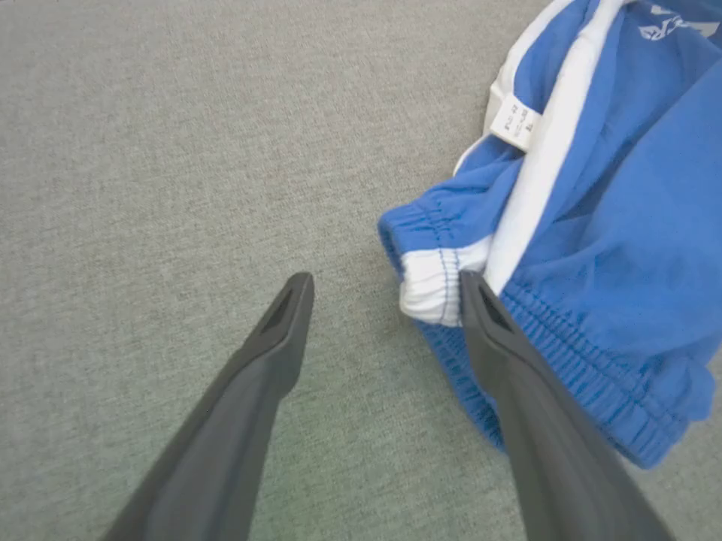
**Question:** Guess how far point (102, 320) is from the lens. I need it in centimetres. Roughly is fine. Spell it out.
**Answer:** Fourteen centimetres

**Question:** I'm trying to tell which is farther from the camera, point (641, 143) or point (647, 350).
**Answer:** Point (641, 143)

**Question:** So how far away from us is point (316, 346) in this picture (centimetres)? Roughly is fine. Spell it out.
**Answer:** Thirteen centimetres

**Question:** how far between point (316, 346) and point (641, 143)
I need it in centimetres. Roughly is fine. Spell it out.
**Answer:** Fifteen centimetres

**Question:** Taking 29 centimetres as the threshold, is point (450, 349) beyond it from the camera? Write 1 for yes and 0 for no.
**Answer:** 0

